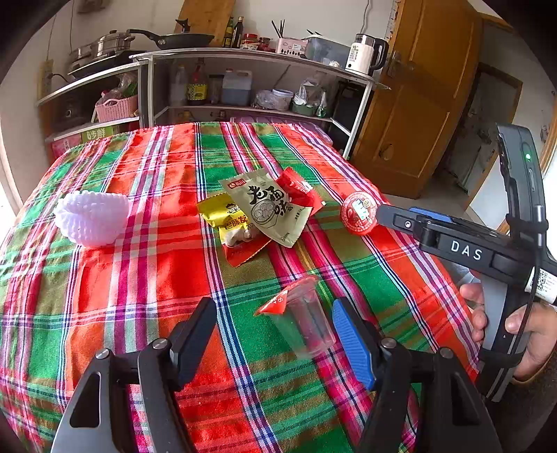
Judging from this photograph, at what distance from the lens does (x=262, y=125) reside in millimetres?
394

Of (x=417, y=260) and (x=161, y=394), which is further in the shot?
(x=417, y=260)

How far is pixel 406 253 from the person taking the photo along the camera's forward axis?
216 mm

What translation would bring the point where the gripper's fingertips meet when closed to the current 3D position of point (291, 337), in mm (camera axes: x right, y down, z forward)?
(11, 28, 4)

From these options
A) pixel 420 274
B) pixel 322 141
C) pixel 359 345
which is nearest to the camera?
pixel 359 345

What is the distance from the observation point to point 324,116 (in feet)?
3.700

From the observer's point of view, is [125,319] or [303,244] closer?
[125,319]

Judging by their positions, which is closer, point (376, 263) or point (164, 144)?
point (376, 263)

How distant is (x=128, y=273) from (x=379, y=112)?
1.316 meters

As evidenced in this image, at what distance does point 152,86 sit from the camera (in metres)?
0.616

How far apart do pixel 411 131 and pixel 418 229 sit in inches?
54.62

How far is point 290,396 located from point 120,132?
1.206 m

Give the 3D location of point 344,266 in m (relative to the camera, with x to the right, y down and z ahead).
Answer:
(0.062, 0.021, 0.188)

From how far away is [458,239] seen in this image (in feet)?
0.288

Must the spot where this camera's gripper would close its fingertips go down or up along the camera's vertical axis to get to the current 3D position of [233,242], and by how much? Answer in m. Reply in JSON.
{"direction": "up", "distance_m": 0.036}

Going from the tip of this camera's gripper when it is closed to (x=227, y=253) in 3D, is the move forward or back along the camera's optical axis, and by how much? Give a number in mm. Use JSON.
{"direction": "forward", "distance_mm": 37}

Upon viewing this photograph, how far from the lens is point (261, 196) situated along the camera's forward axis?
17.7 centimetres

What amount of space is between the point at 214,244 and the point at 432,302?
0.726ft

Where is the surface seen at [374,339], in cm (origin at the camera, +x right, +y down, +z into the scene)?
(4.1, 4.0, 7.6)

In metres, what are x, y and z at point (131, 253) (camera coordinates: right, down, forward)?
(-0.122, 0.008, 0.151)

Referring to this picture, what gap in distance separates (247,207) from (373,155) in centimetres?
128.9

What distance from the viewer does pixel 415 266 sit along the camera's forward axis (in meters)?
0.206

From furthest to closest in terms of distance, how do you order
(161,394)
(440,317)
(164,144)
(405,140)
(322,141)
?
(405,140) > (322,141) > (164,144) > (440,317) > (161,394)

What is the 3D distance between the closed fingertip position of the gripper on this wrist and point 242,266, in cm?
4.8

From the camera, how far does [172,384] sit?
57 millimetres

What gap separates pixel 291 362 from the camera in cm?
12.2

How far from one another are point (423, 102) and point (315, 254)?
142.0 cm
